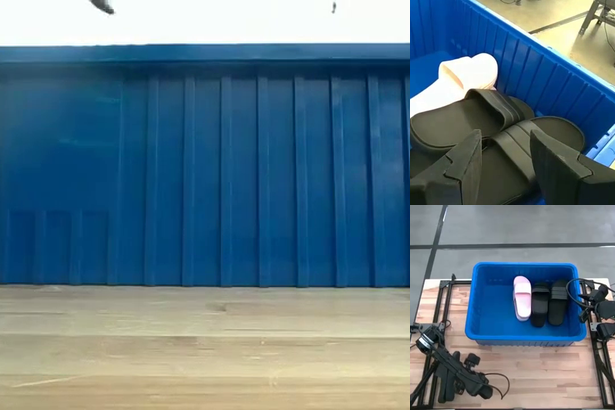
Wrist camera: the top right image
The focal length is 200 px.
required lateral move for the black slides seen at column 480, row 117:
left
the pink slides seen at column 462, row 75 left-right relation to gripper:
left
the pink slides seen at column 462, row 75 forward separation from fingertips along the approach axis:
11.6in
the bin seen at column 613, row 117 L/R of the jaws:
right
